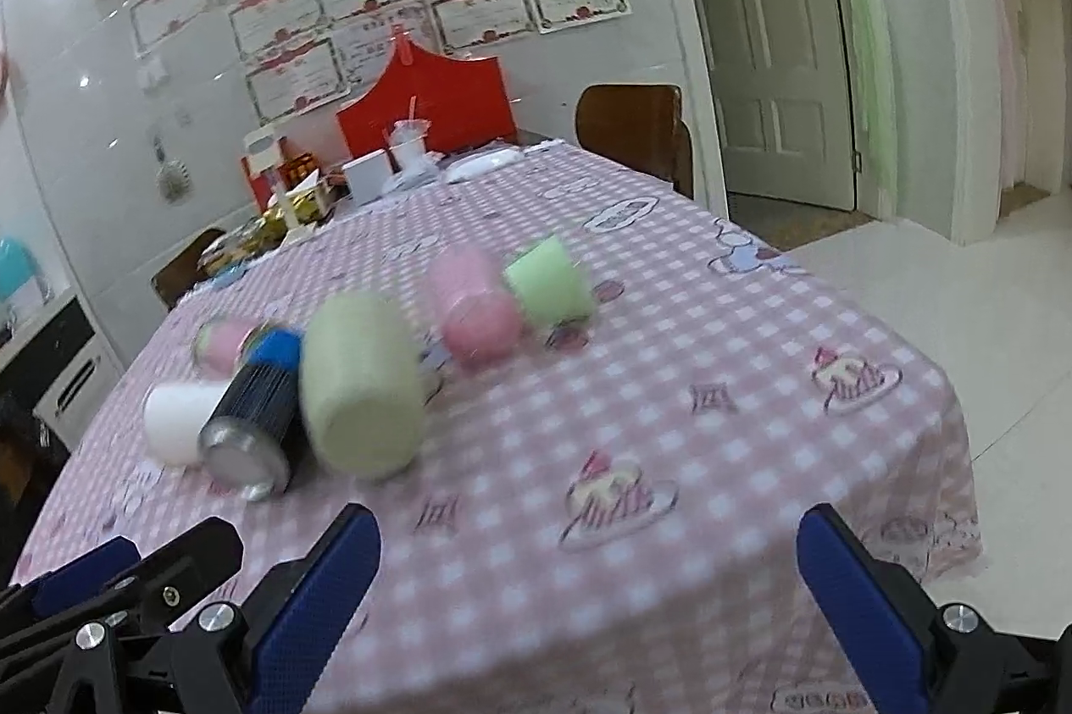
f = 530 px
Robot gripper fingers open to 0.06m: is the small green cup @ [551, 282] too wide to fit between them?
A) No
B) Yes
A
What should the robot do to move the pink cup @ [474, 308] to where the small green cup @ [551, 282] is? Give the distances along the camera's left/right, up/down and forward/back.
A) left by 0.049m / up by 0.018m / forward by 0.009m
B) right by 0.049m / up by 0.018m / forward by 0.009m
B
